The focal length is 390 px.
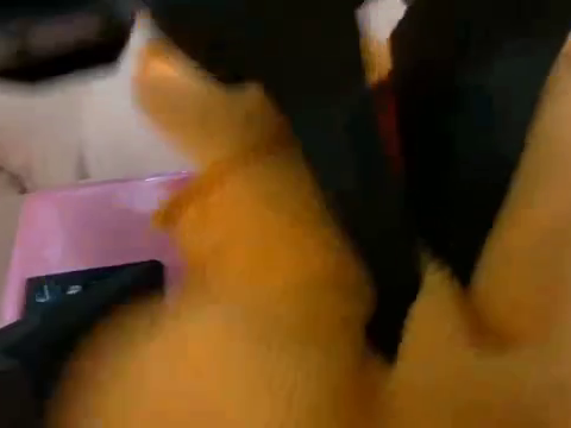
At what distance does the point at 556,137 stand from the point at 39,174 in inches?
5.09

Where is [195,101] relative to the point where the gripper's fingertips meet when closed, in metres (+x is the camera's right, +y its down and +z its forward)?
(-0.025, -0.045, -0.026)

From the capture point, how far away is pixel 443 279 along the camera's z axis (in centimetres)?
8.1

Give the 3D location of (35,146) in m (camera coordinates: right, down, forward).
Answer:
(-0.078, -0.021, 0.116)

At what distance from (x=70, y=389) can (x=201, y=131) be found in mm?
56

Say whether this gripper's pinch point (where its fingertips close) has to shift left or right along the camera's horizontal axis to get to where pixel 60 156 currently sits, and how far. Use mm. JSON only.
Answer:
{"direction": "left", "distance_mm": 74}

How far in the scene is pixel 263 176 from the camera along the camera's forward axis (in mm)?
79

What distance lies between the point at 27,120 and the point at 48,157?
1.8 centimetres

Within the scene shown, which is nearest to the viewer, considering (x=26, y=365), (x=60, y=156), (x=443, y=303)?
(x=26, y=365)

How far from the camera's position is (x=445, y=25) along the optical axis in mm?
74

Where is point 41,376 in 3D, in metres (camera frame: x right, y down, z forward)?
(-0.039, 0.026, 0.059)

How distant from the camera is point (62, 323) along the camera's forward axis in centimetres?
6.8

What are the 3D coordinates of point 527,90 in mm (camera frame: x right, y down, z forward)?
(43, -22, 70)

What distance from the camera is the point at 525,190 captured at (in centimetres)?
7.3

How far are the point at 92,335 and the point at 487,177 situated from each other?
0.08 meters

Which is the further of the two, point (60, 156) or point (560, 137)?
point (60, 156)

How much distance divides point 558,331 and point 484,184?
0.092 feet

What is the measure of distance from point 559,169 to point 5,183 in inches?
5.38

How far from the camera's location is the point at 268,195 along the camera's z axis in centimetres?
7.9

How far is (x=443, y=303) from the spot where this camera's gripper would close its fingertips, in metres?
0.04

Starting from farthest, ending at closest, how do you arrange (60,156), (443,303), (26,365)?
1. (60,156)
2. (443,303)
3. (26,365)

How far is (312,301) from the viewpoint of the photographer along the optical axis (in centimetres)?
7.4

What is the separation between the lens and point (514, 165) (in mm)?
74

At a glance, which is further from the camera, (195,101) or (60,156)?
(60,156)

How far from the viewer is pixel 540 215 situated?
0.07 meters

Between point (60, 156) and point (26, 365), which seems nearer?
point (26, 365)
